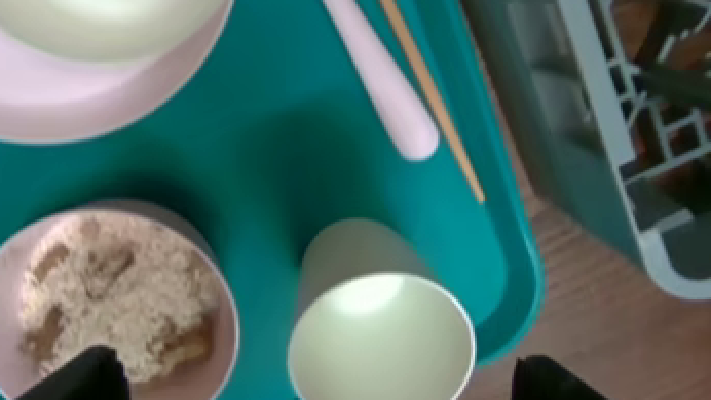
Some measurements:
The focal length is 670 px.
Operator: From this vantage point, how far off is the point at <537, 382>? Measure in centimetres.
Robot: 8.9 cm
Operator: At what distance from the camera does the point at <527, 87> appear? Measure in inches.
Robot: 11.5 in
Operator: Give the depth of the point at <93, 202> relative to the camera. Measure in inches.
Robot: 12.9 in
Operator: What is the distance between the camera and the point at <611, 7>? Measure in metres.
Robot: 0.319 m
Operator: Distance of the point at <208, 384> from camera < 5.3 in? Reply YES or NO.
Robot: NO
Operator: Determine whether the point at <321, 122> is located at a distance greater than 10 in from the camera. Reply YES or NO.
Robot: YES
